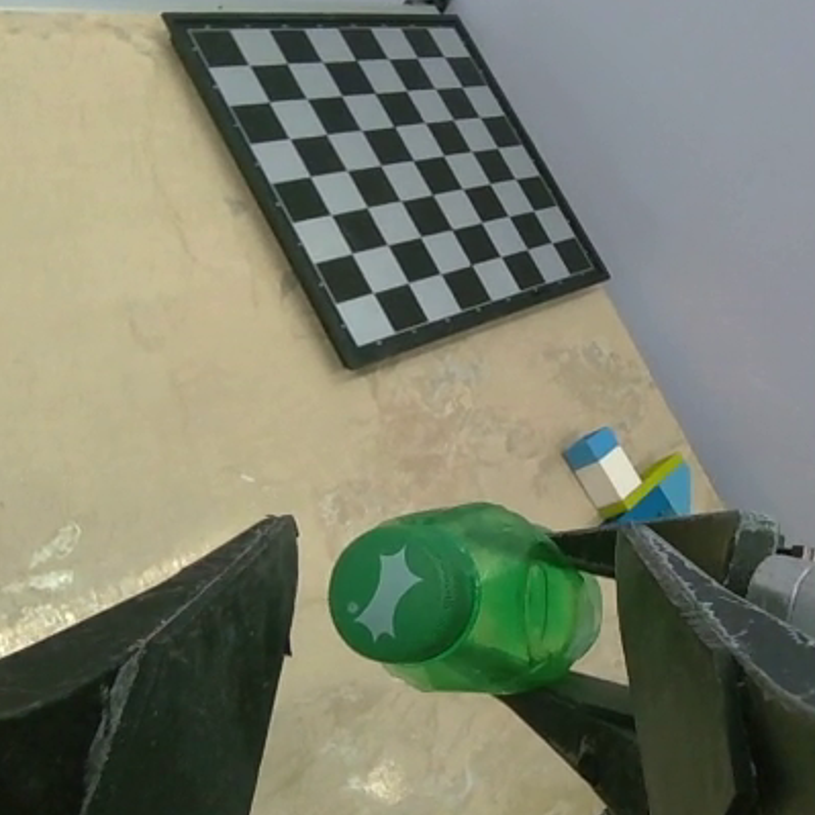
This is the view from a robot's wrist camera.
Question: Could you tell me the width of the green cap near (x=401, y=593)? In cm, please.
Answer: Approximately 3.2 cm.

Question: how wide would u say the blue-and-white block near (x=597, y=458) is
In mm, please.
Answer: Approximately 45 mm.

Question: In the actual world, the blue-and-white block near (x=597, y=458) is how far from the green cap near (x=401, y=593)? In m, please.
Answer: Approximately 0.501 m.

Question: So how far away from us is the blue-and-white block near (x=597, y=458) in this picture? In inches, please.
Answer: Roughly 26.0 in from the viewpoint.

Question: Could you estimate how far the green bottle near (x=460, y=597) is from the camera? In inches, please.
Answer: 6.9 in, roughly.

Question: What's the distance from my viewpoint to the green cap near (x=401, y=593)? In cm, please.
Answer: I'd estimate 17.1 cm.

